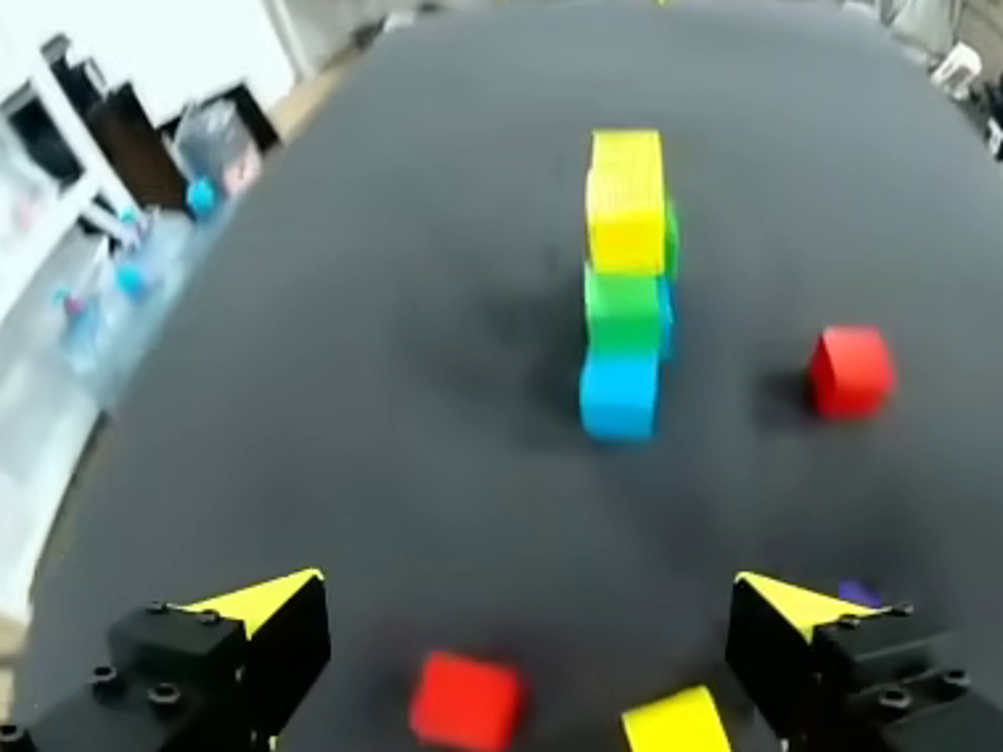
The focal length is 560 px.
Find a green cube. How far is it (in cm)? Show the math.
Position in the image: (620, 305)
Opposite edges: (586, 309), (662, 309)
Apparent size = 662 - 586 = 76 px
Actual size ≈ 3.1 cm
Distance = focal length · actual size / apparent size = 560 · 3.1 / 76 = 22.8 cm
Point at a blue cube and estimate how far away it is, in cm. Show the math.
Position in the image: (620, 379)
Opposite edges: (619, 353), (619, 438)
Apparent size = 438 - 353 = 85 px
Actual size ≈ 3.8 cm
Distance = focal length · actual size / apparent size = 560 · 3.8 / 85 = 25.0 cm
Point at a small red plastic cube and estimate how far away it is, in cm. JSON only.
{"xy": [467, 703], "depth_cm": 16.8}
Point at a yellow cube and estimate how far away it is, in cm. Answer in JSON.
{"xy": [678, 748], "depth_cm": 14.8}
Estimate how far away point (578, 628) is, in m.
0.20
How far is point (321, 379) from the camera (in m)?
0.30
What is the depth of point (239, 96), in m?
1.72
